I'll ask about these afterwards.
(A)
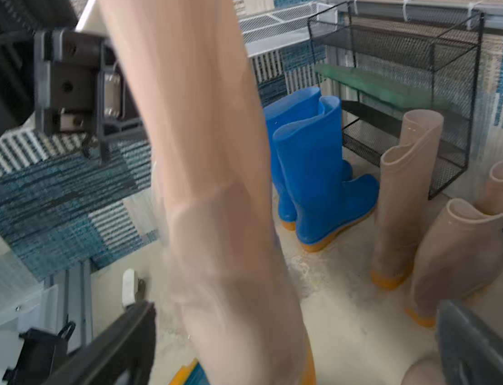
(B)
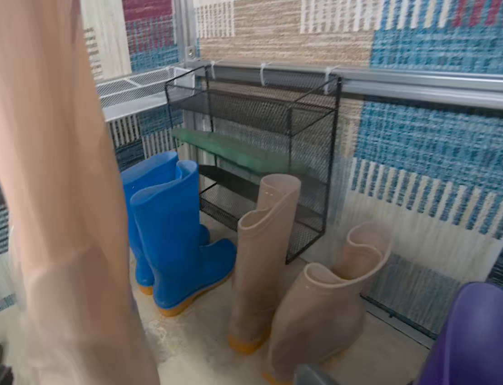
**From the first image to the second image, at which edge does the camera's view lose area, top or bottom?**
Bottom

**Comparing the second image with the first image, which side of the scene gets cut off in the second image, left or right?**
Left

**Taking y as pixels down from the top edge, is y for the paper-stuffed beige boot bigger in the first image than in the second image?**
No

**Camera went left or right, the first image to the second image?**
Right

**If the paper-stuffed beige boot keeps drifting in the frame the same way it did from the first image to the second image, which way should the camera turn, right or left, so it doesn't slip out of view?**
Left

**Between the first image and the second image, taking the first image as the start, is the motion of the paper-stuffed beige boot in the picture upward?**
No

